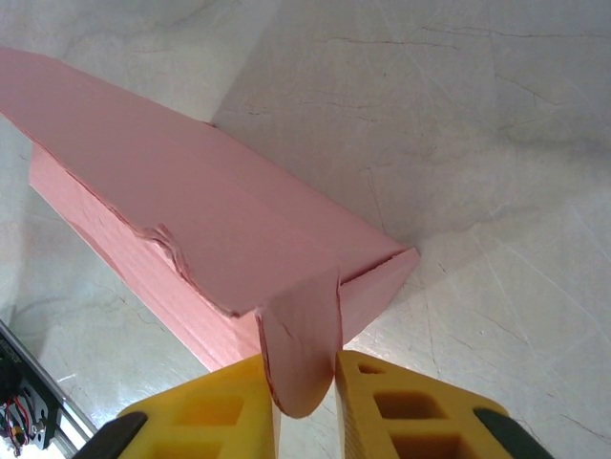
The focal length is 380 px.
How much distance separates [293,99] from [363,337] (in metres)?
0.136

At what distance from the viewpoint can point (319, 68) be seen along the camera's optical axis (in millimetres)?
199

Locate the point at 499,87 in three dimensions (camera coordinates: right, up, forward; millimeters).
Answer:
(84, 60, 157)

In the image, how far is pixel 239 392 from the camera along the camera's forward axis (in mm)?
71

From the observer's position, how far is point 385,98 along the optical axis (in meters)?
0.183

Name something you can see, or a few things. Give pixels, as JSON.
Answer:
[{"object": "box", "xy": [192, 191]}]

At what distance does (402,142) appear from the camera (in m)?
0.181

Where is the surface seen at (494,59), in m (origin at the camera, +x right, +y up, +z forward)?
(0.082, 0.072, 0.157)

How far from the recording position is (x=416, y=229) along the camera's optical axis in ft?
0.597

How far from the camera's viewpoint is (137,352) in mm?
313

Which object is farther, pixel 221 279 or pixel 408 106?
pixel 408 106

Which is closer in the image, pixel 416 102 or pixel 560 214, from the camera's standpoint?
pixel 560 214

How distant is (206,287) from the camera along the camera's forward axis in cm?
6.5

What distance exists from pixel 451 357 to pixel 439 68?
135mm

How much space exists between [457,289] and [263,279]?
5.22 inches

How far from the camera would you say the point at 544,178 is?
15.2 centimetres

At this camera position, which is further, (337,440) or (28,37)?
(28,37)

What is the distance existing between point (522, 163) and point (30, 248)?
0.452 metres
